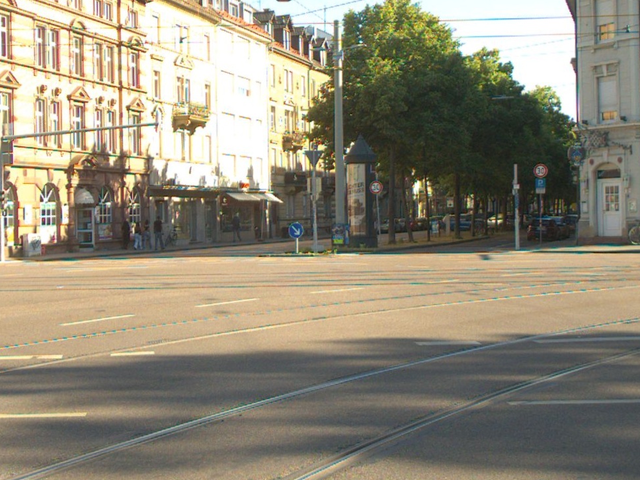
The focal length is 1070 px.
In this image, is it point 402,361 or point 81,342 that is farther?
point 81,342

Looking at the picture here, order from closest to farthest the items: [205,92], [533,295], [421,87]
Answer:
[533,295] → [421,87] → [205,92]

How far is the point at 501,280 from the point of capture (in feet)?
71.7

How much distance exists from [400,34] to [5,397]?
162 feet

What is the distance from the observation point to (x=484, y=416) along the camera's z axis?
7890 millimetres

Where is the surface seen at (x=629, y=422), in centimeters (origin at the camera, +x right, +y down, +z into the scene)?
(217, 121, 773)

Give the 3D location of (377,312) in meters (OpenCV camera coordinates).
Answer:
(0.81, 0.99, 15.47)

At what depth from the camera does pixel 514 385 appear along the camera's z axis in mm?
9129

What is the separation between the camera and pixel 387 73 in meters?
54.1

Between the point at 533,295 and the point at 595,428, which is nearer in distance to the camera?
the point at 595,428

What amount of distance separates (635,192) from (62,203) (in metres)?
28.2

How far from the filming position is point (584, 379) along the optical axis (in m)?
9.44

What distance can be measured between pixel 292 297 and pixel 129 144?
45.9m

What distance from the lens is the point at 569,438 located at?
714 centimetres

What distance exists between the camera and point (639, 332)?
496 inches

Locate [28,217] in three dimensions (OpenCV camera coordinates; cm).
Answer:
(-1430, -102, 5152)

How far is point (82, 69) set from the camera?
5756 cm

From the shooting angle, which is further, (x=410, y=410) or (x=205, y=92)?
(x=205, y=92)

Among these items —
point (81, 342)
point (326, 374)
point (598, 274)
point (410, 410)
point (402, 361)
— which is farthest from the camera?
point (598, 274)

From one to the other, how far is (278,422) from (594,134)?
138 feet

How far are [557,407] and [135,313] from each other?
8893 mm

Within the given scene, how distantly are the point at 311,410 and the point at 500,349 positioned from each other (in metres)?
4.00

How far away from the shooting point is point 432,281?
852 inches
